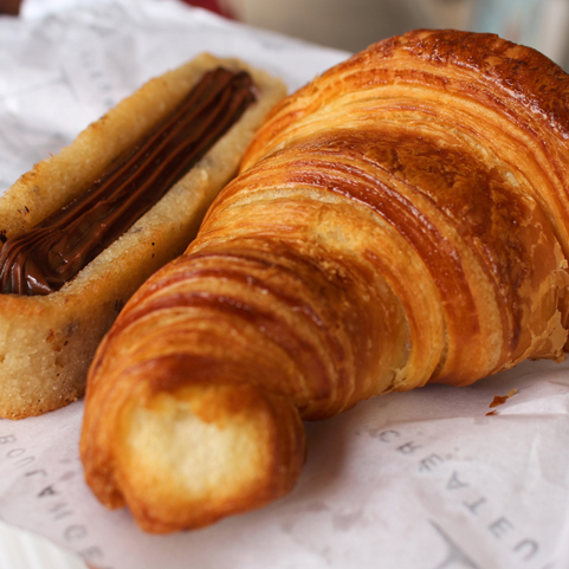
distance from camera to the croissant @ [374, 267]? Around 18.8 cm.
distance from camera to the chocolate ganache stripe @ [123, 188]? Around 22.8 cm.
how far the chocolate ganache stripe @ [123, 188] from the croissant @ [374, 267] roughly 6.9 cm
